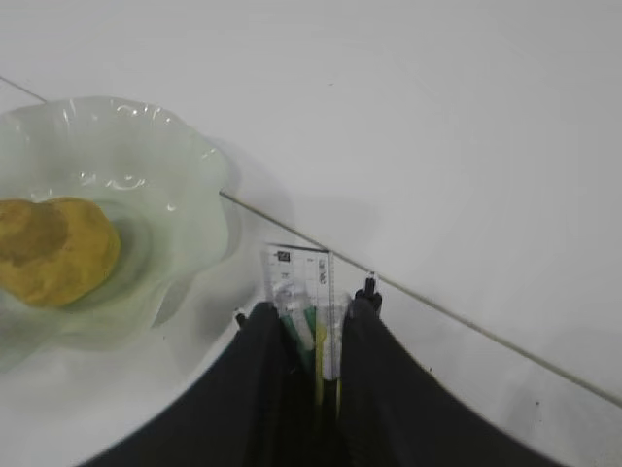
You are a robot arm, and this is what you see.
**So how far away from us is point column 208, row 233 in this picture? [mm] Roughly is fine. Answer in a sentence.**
The range from the camera to point column 208, row 233 is 325 mm.

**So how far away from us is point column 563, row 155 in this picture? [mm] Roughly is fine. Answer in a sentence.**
The range from the camera to point column 563, row 155 is 421 mm.

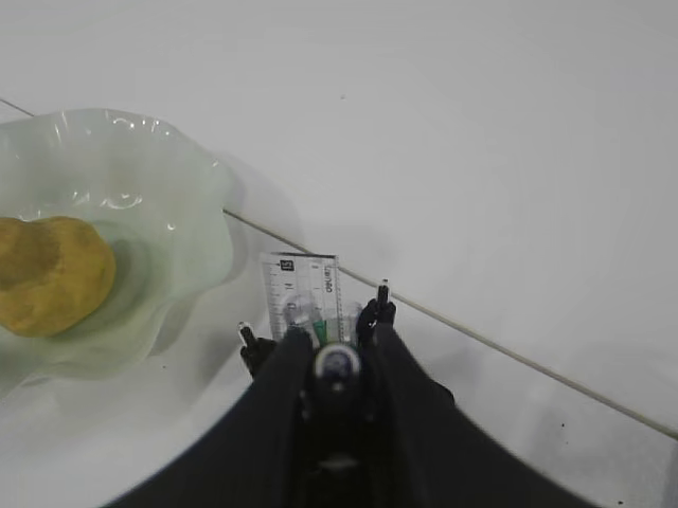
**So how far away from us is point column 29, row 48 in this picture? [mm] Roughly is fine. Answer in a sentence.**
The range from the camera to point column 29, row 48 is 520 mm.

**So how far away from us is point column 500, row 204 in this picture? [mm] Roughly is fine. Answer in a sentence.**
The range from the camera to point column 500, row 204 is 408 mm.

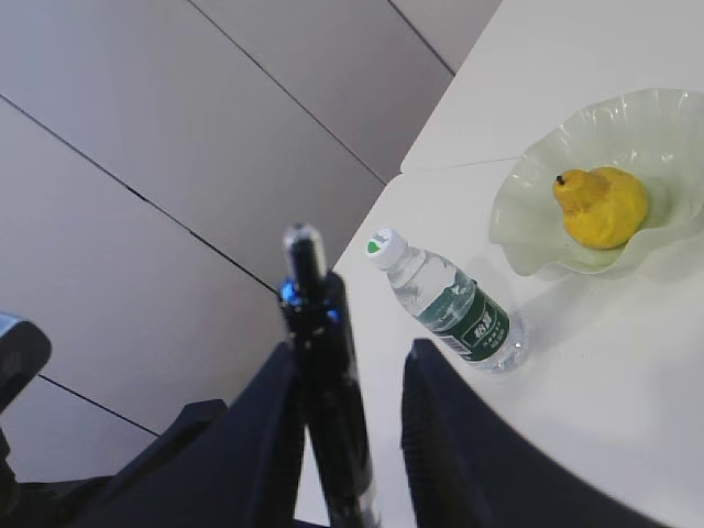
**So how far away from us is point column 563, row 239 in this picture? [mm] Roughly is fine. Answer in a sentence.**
The range from the camera to point column 563, row 239 is 549 mm.

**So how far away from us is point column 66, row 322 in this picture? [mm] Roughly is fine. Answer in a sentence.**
The range from the camera to point column 66, row 322 is 1026 mm.

